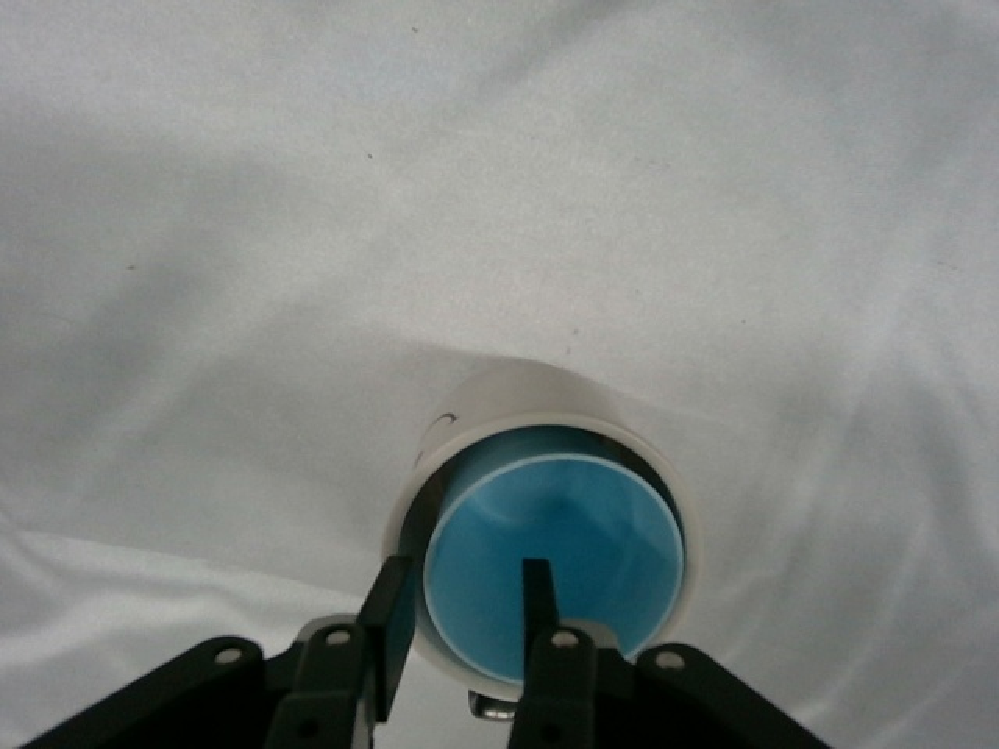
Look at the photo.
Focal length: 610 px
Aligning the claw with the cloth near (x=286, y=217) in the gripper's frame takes 0.073 m left and 0.119 m up.
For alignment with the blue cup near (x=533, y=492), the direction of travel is right.
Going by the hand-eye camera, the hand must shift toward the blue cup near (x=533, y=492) up.
